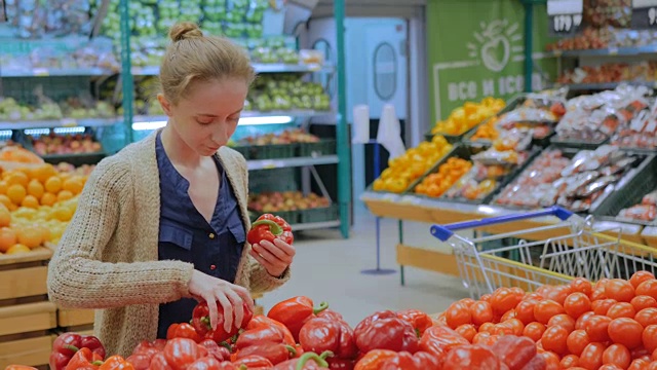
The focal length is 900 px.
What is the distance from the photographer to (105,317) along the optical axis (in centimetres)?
232

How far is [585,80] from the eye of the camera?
11102mm

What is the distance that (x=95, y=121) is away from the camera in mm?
8000

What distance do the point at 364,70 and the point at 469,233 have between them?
140 inches

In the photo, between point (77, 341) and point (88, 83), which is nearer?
point (77, 341)

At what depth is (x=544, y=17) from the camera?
11.8 m

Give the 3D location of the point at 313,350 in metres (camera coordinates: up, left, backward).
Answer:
(-0.33, 0.03, -1.80)

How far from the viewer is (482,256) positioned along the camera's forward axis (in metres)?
3.39

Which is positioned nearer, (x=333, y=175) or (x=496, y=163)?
(x=496, y=163)

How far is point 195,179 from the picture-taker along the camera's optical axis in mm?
2350

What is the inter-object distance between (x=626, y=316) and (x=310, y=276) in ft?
16.0

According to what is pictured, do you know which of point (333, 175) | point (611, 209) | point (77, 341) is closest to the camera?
point (77, 341)

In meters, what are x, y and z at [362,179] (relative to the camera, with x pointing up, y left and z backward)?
(0.07, -0.44, -11.48)

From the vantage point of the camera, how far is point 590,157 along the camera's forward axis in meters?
5.68

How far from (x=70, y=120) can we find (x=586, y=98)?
433 centimetres

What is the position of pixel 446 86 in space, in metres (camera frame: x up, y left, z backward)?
(1.17, -1.41, -10.84)

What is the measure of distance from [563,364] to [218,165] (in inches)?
40.7

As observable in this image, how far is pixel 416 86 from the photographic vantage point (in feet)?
35.3

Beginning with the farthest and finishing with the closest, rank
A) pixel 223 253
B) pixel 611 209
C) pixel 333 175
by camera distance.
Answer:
1. pixel 333 175
2. pixel 611 209
3. pixel 223 253

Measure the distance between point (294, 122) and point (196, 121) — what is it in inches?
300

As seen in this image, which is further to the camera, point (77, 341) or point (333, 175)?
point (333, 175)

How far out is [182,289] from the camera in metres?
2.04

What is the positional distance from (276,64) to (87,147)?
195cm
